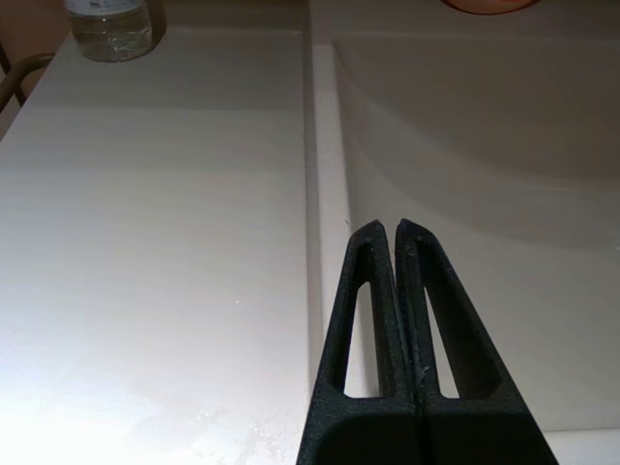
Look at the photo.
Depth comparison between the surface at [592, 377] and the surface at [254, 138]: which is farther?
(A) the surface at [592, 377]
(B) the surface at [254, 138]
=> B
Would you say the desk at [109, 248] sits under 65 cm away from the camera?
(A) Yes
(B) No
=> A
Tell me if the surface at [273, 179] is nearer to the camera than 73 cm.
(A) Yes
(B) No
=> A
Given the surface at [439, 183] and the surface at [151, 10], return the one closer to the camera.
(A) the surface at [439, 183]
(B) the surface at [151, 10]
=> A
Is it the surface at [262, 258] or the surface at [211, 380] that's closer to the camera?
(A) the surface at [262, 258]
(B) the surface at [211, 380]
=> B
